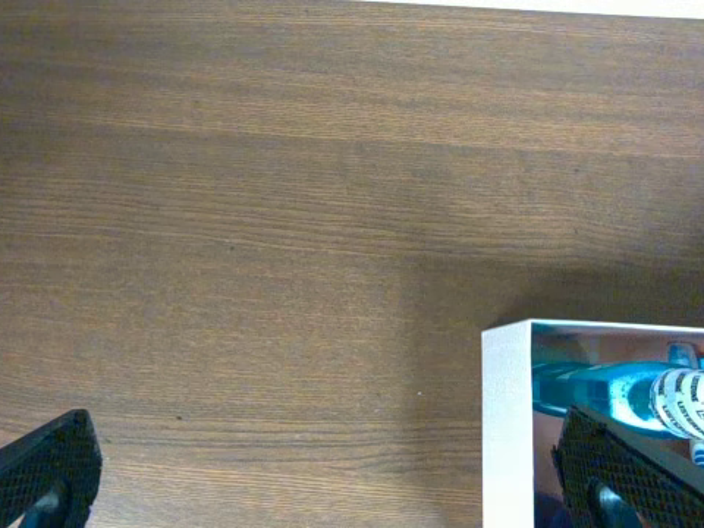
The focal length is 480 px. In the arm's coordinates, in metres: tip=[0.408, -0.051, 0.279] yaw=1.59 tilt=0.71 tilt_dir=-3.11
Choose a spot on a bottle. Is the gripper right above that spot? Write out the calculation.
Bottle: pixel (675, 402)
Where the gripper would land: (332, 400)
Offset right in the picture ≈ 0.163 m
Offset up in the picture ≈ 0.004 m
Picture right, in the arm's axes = (cos(yaw), sin(yaw)) = (cos(1.59), sin(1.59)) = (-0.019, 1.000)
Picture up, in the arm's axes = (-sin(yaw), cos(yaw)) = (-1.000, -0.019)
Move = offset right × picture right + offset up × picture up = 0.163 × (-0.019, 1.000) + 0.004 × (-1.000, -0.019) = (-0.007, 0.163) m
New position = tip + move = (0.408, -0.051) + (-0.007, 0.163) = (0.401, 0.112) m
Length of the move = √((-0.007)² + 0.163²) = 0.163 m
Lined up (within 0.02 m)? 0.163 ≥ 0.02, so no
